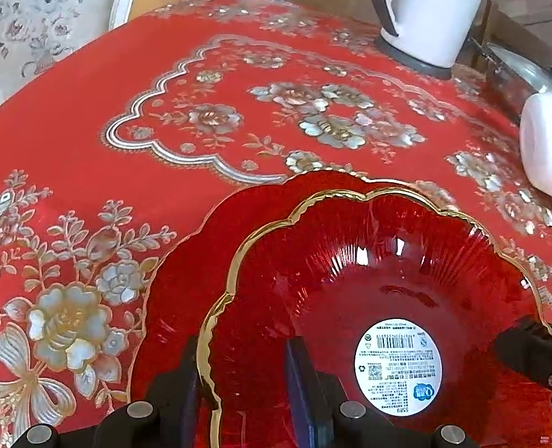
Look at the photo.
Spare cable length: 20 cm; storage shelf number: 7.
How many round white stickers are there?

Just one.

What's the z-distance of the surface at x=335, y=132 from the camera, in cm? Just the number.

29

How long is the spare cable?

20 cm

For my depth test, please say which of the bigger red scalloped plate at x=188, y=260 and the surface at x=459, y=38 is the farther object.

surface at x=459, y=38

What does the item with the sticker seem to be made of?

It seems to be made of shiny, translucent red plastic or glass.

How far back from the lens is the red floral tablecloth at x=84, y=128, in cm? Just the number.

25

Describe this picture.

Two red scalloped dishes with gold rims sit on a red floral tablecloth, with dark gripper parts in front and white items at the back of the table.

